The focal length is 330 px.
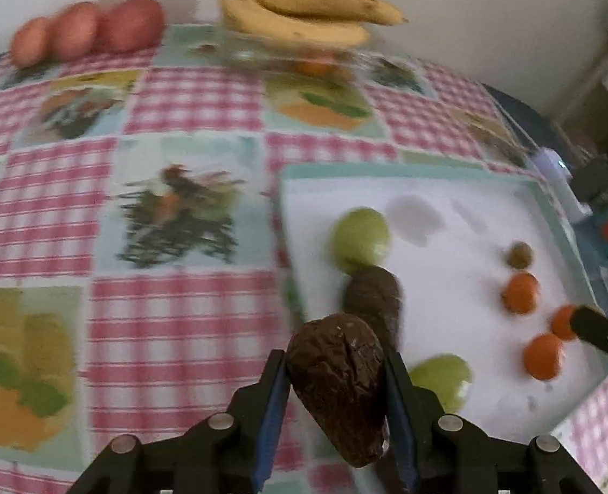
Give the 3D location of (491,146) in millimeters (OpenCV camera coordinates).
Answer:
(233, -132, 358)

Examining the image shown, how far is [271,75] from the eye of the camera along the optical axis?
1.072 feet

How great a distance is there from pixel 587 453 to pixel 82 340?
43.7 centimetres

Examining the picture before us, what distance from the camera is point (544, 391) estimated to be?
21.0 cm

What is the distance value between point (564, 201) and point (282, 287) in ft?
1.357

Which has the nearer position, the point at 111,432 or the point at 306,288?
the point at 111,432

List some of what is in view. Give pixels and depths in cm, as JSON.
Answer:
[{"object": "white tray", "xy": [466, 195], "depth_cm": 29.4}]

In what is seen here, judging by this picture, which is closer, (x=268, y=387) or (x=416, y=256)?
(x=268, y=387)

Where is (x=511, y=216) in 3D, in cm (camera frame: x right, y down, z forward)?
(21.8, -3.6, 30.1)

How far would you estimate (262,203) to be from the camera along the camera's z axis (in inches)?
9.47

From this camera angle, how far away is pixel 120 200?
0.215 metres

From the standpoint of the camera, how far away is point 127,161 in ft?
0.755

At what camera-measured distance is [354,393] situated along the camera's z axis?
97 millimetres

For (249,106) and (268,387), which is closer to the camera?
(268,387)

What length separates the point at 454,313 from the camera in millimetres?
227

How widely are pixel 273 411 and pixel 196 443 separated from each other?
0.087ft

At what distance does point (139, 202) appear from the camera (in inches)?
8.57

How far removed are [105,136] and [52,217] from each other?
0.085m
